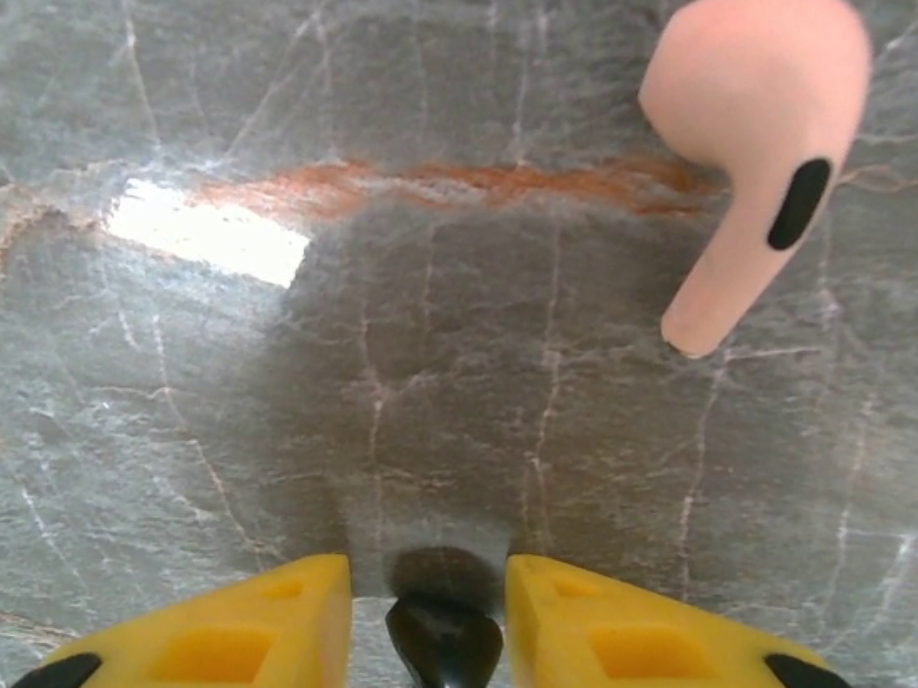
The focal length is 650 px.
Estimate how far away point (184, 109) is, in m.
0.07
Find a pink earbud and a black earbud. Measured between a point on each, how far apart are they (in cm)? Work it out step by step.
Pink earbud: pixel (746, 109), depth ≈ 5.1 cm
Black earbud: pixel (446, 652), depth ≈ 8.5 cm
Offset in the image plane ≈ 6.3 cm
Depth offset = 8.5 - 5.1 = 3.4 cm
Straight-line distance = √(offset in the image plane² + depth offset²) = √(6.3² + 3.4²) = 7.2 cm
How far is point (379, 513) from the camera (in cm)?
8.8
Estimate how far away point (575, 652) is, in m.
0.06
